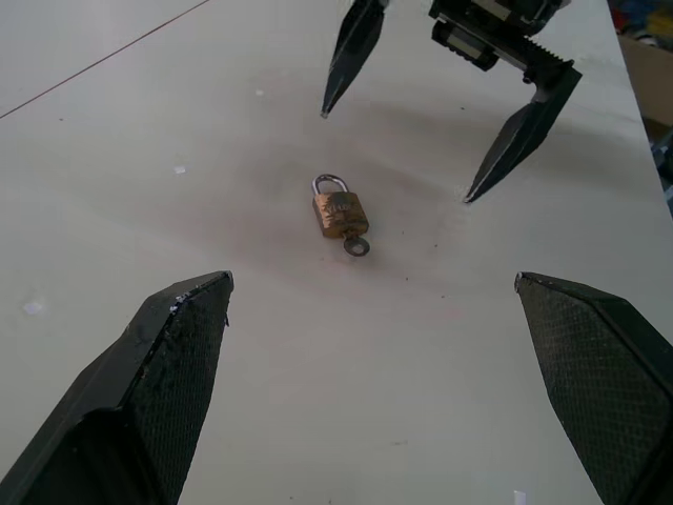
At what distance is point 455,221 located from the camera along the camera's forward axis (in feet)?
0.73

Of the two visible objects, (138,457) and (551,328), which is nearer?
(138,457)

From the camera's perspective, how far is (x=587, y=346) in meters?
0.07

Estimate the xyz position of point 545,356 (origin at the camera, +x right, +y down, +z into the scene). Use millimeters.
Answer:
(46, 22, 90)

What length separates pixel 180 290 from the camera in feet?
0.26

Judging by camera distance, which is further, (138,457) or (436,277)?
(436,277)

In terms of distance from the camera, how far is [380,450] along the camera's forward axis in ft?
0.45

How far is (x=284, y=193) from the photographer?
214 millimetres

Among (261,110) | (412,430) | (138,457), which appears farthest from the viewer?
(261,110)

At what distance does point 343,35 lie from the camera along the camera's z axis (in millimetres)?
210

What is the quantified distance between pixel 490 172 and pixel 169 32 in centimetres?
25.4

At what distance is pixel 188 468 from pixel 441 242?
0.16 meters

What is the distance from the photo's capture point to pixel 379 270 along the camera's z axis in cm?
19.1

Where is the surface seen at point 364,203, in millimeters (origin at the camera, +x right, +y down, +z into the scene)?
(15, -27, 219)

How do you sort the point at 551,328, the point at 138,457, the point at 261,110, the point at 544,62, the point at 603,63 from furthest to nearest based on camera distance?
the point at 603,63
the point at 261,110
the point at 544,62
the point at 551,328
the point at 138,457

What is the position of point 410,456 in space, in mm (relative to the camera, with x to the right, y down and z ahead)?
(25, 67, 137)

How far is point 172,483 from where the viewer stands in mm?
67

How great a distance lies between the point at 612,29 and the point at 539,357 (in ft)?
1.80

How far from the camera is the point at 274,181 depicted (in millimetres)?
218

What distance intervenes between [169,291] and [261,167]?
0.15 meters

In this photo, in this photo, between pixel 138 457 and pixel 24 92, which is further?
pixel 24 92

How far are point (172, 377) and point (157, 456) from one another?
12 millimetres

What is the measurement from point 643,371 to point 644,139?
1.141ft
